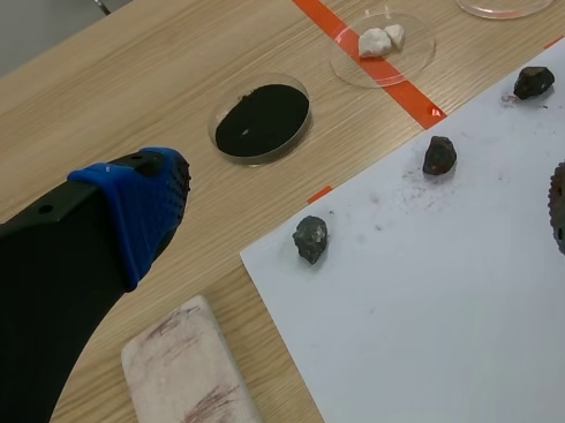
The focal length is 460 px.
Operator: Does the dark rock at pixel (309, 236) measure wider than 5 cm across? Return JSON.
Robot: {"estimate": false}
Operator: Measure the straight-line distance from the dark rock at pixel (309, 236) to the white paper at pixel (443, 319). (in centimetres) Return JSON.
Robot: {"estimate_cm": 9.4}
